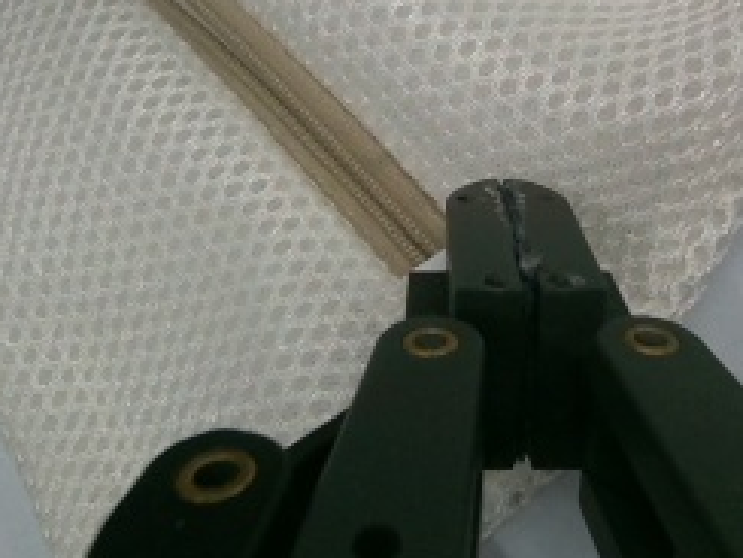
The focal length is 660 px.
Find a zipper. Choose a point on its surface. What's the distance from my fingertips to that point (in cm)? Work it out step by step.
Where the fingertips would meet: at (515, 256), depth ≈ 11.2 cm
Zipper: at (262, 83), depth ≈ 11.3 cm
Forward = object depth - fingertip depth = 11.3 - 11.2 = 0.1 cm
Right of the fingertips ≈ -4.3 cm
Down from the fingertips ≈ -3.0 cm
Straight-line distance = √(forward² + right² + down²) = √(0.1² + (-4.3)² + (-3.0)²) = 5.2 cm
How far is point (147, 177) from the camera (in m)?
0.110
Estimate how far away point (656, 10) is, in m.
0.102
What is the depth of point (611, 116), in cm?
9.3
